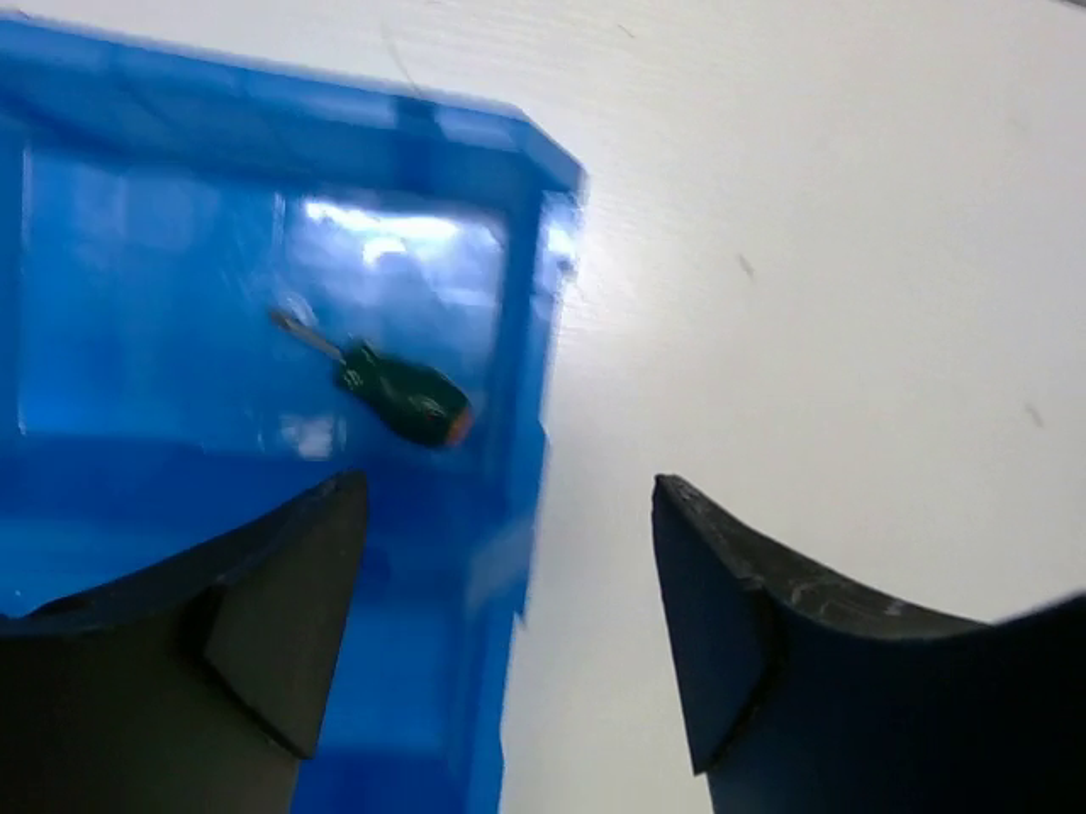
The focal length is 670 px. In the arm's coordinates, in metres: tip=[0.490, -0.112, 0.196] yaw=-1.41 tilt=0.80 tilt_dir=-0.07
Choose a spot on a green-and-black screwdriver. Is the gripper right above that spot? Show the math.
Green-and-black screwdriver: at (419, 406)
Going straight down, the gripper lands at: (443, 413)
Gap right in the image ≈ -0.011 m
Gap up in the image ≈ 0.004 m
Image right, in the arm's axes = (cos(yaw), sin(yaw)) = (cos(-1.41), sin(-1.41)) = (0.160, -0.987)
Image up, in the arm's axes = (-sin(yaw), cos(yaw)) = (0.987, 0.160)
Move = gap right · image right + gap up · image up = -0.011 · (0.160, -0.987) + 0.004 · (0.987, 0.160) = (0.002, 0.011) m
New position = tip + move = (0.490, -0.112) + (0.002, 0.011) = (0.492, -0.101) m
Length of the move = √(0.002² + 0.011²) = 0.011 m
Lined up (within 0.02 m)? 0.011 < 0.02, so yes
